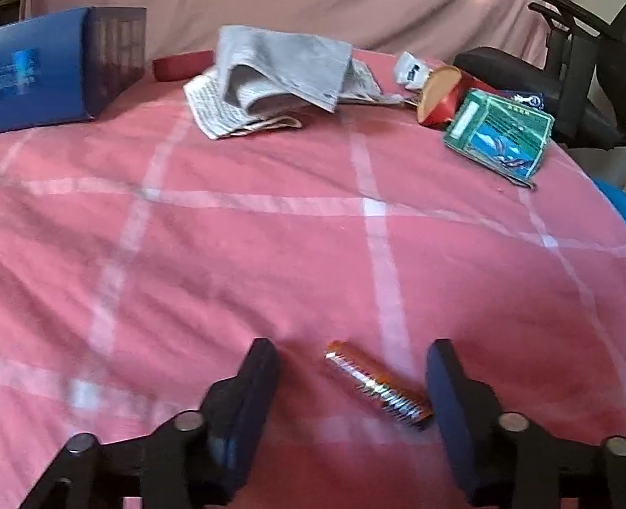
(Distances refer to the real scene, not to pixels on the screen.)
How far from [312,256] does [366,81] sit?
233mm

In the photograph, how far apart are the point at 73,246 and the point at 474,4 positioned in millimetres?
1301

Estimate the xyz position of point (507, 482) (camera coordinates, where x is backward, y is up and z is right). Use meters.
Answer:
(-0.059, -0.046, 0.038)

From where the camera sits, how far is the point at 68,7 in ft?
2.741

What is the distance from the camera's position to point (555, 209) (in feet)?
0.664

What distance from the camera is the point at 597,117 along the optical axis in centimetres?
60.1

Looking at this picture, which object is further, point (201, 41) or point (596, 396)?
point (201, 41)

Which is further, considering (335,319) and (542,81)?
(542,81)

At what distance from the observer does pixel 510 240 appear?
0.170m

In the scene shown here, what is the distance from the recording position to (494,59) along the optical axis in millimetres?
737

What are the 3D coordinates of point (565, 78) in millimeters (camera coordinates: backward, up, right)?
(-553, 342, 477)

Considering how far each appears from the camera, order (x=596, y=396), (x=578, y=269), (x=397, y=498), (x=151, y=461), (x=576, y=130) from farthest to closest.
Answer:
(x=576, y=130), (x=578, y=269), (x=596, y=396), (x=397, y=498), (x=151, y=461)

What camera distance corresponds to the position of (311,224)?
0.526 ft

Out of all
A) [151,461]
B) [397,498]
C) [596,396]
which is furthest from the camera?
[596,396]

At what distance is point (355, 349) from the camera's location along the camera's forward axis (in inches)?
4.77

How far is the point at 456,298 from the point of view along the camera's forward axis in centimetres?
14.2

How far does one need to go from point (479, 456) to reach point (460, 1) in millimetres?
1302

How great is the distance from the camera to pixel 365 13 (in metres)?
1.000

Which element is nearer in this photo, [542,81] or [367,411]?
[367,411]

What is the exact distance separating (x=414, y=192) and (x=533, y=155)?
4.30 inches

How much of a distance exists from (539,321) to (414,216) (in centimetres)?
7.4

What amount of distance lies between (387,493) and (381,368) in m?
0.041

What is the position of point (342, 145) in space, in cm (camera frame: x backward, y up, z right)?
(-20.4, 6.0, 1.6)
